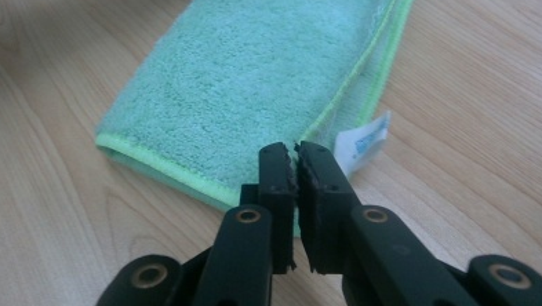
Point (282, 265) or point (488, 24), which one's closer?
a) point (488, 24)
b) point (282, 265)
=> b
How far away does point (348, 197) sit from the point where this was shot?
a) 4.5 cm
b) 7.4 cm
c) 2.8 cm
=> b
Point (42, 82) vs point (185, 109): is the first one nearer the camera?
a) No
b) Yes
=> a
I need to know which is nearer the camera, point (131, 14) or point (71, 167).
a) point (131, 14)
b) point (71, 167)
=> b
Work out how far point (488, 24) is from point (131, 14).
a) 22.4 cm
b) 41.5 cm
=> a
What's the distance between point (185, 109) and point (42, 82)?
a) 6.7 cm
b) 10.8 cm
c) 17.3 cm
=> b
